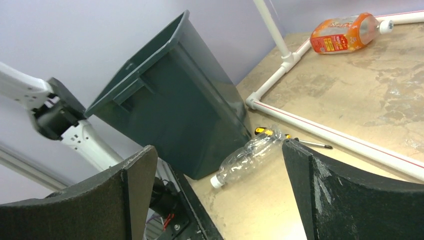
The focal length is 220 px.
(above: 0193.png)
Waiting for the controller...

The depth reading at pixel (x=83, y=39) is 66.8 centimetres.
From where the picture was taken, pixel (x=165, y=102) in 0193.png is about 42.1 centimetres away.
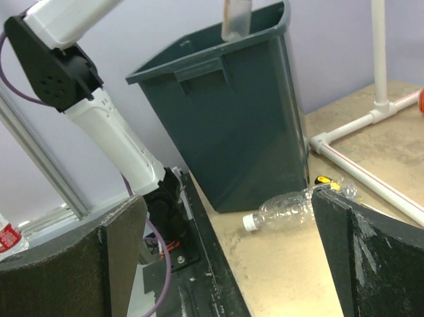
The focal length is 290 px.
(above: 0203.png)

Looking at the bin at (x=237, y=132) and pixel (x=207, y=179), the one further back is pixel (x=207, y=179).
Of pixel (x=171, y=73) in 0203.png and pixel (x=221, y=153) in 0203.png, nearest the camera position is pixel (x=171, y=73) in 0203.png.
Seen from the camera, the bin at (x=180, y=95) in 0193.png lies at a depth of 41.5 centimetres.
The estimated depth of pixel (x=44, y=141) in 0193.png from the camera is 66.7 centimetres.
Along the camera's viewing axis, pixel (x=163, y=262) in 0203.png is 58.3 centimetres out.
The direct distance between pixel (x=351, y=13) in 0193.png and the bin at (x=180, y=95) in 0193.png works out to 53.0 centimetres.
